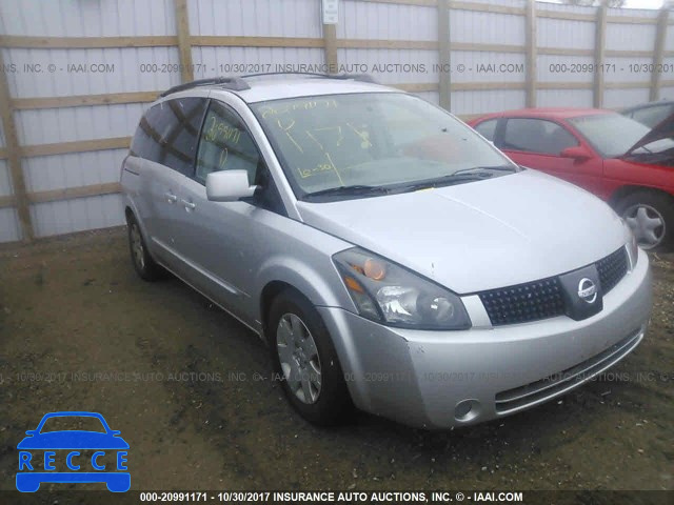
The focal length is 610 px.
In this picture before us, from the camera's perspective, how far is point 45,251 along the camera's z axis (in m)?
6.79

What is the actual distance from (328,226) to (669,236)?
383 cm

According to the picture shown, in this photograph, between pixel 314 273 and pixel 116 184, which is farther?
pixel 116 184

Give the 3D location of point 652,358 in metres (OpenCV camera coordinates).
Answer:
(1.83, 0.61, 3.55)

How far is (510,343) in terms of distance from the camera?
243 centimetres

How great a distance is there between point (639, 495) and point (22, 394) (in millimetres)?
3290

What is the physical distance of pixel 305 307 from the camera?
2.85 m

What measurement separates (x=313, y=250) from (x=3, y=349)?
8.86 feet

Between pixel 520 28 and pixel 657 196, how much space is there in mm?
6701

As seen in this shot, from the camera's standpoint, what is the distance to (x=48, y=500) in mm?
2695

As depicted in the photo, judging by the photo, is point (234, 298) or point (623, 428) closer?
point (623, 428)

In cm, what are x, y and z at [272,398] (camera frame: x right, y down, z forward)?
(-36, 82, 342)

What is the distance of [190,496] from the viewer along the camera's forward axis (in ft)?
8.69

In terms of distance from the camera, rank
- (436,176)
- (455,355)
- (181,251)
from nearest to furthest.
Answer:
(455,355), (436,176), (181,251)

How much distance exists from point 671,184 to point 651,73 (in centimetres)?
973

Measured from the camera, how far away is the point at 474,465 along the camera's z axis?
2.72m

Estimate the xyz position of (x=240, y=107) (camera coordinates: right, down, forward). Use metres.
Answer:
(-0.58, -0.87, 3.67)

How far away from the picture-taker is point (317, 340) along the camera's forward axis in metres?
2.79

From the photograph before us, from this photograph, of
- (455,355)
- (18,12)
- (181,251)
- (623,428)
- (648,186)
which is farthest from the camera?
(18,12)

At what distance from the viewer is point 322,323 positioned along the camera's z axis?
2.76m

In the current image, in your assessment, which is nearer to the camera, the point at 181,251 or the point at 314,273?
the point at 314,273

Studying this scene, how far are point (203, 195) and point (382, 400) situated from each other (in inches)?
75.8

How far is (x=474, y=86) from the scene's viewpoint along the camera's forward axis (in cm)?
1035
